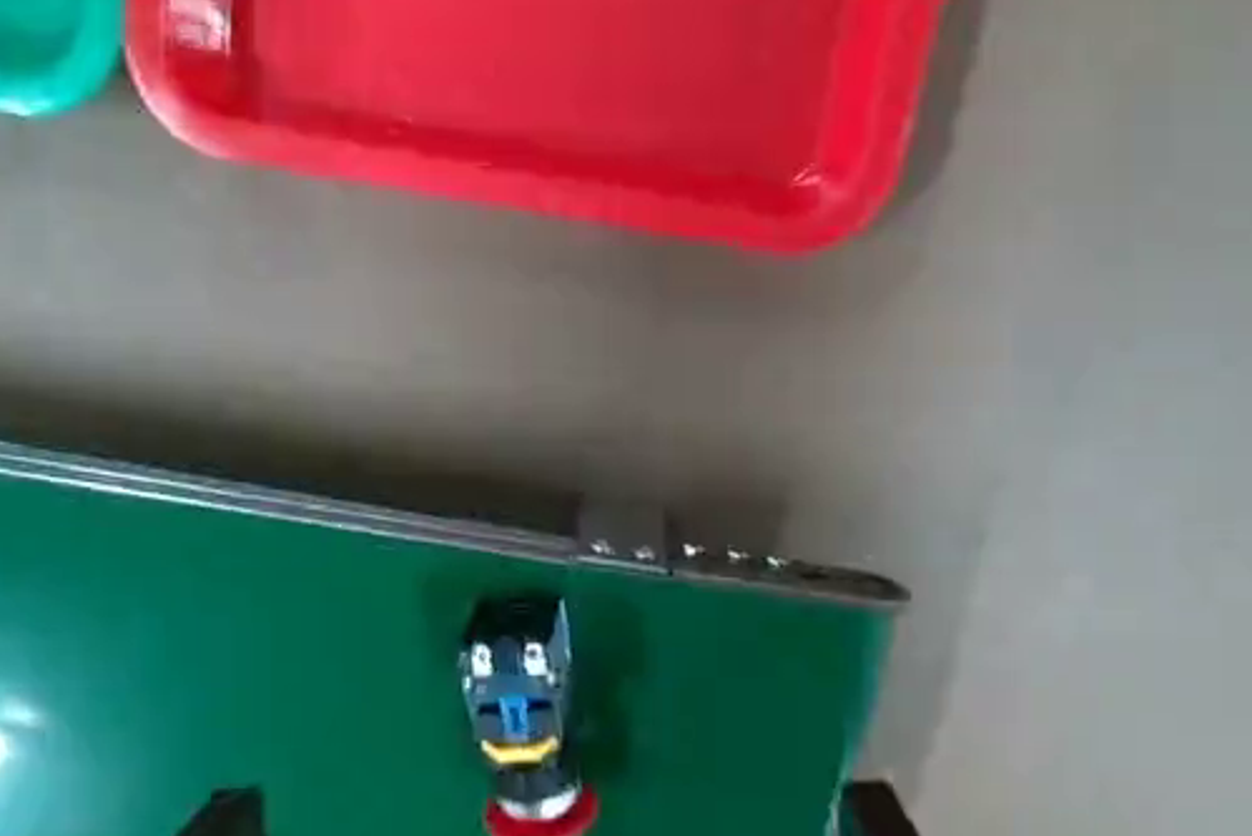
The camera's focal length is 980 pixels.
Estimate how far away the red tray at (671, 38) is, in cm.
32.4
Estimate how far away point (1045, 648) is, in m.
0.403
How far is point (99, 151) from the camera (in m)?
0.362
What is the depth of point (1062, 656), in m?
0.403
